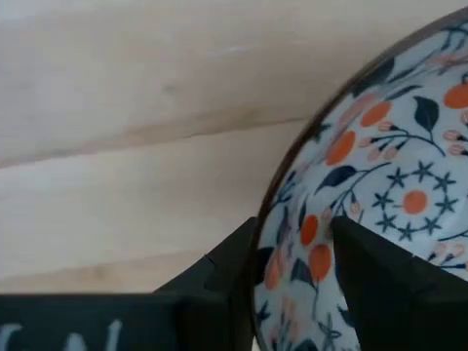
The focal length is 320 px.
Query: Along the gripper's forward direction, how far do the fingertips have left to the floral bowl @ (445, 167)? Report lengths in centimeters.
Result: 0.9cm
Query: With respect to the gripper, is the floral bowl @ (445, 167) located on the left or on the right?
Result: right
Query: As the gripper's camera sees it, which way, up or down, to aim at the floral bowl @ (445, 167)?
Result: up
